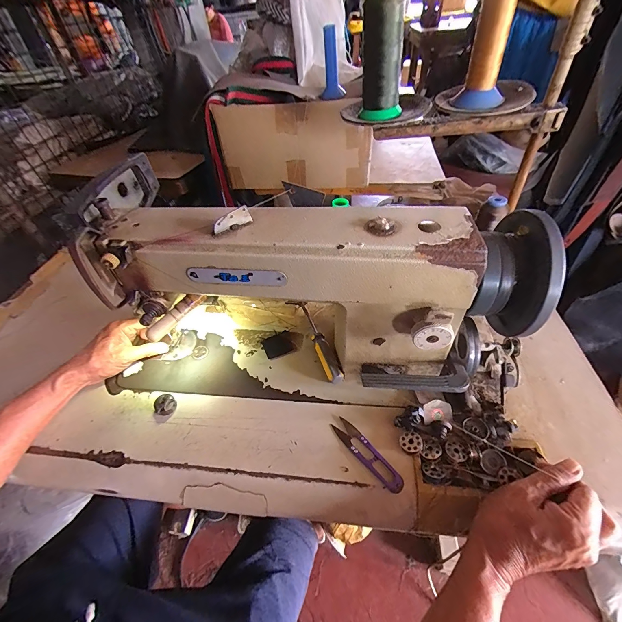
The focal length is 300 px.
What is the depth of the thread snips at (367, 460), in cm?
35.5
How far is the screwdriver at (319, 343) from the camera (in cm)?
46.9
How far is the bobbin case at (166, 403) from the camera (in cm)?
41.0
